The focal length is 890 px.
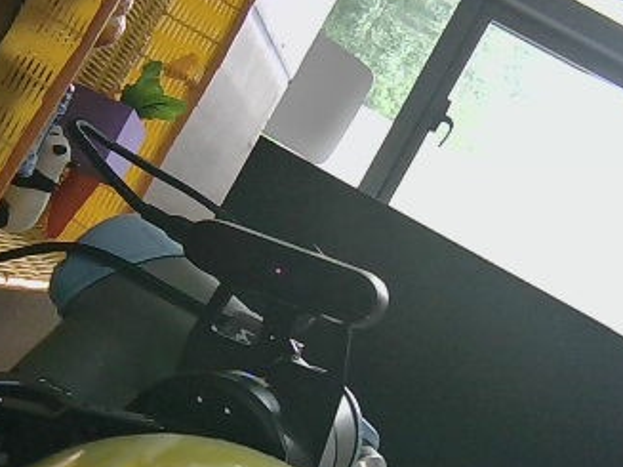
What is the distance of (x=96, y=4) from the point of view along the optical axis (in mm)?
648

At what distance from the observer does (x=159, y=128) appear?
2.959 ft

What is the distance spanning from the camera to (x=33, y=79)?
2.130 ft

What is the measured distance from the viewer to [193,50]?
90.4cm

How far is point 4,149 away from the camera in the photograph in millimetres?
644

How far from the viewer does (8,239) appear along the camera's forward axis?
2.585 ft

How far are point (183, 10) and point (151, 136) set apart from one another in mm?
128

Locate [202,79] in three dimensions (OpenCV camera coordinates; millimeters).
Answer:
(-110, -157, 918)

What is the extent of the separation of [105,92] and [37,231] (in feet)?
0.483

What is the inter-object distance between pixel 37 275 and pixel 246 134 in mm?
665

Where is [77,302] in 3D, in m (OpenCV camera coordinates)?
(-0.141, 0.042, 0.539)

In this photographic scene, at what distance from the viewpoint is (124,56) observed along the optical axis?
854 millimetres

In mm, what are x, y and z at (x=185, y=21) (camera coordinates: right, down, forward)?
(-124, -210, 897)

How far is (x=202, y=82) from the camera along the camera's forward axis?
3.016 feet

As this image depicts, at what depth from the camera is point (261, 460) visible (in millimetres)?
158
